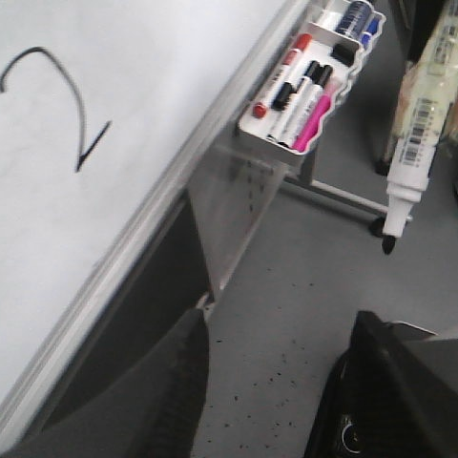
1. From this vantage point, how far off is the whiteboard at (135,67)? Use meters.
0.300 meters
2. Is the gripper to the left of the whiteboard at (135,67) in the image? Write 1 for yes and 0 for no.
0
